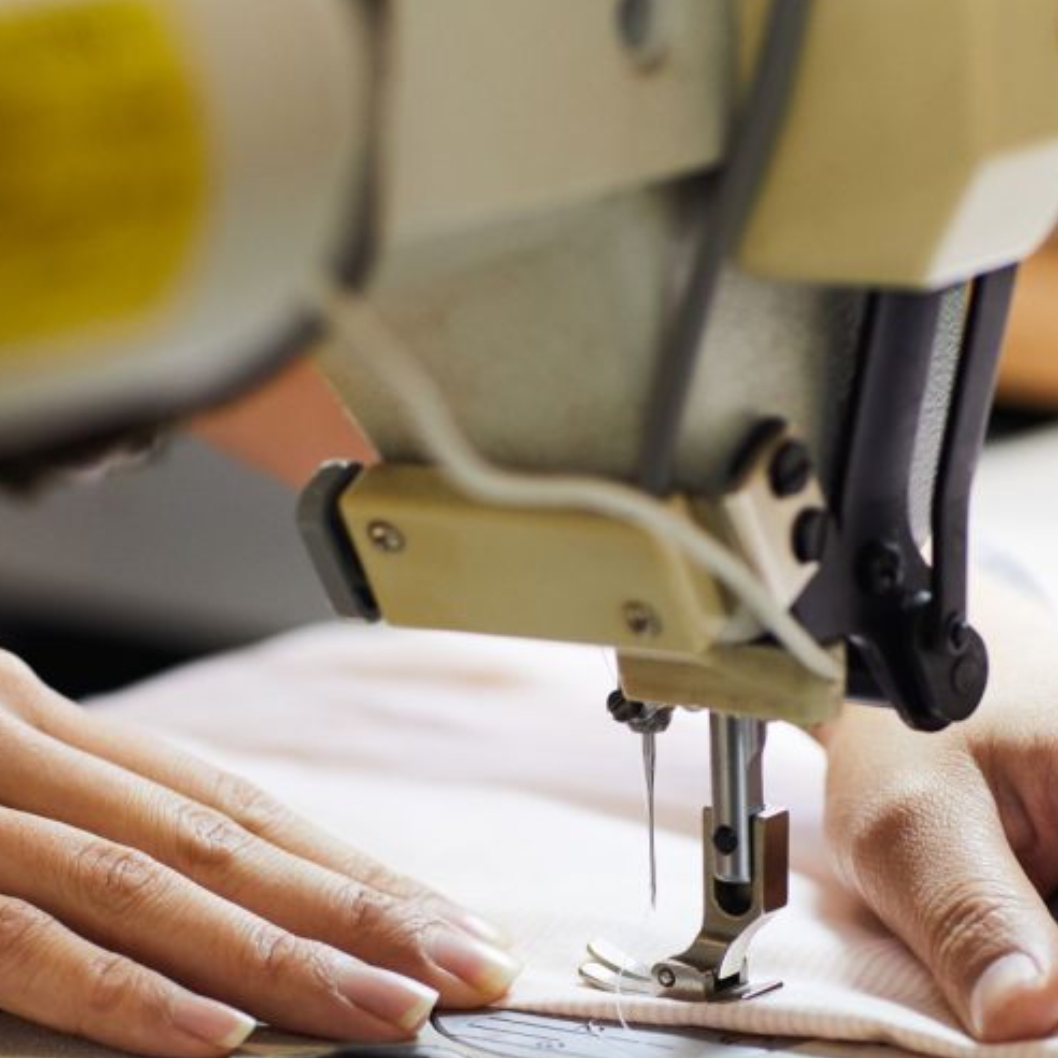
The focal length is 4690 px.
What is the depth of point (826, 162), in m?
0.66
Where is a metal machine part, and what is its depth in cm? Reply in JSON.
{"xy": [723, 884], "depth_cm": 73.6}
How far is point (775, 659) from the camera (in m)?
0.69
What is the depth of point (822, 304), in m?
0.68
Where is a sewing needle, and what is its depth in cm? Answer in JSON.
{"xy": [650, 805], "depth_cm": 74.4}
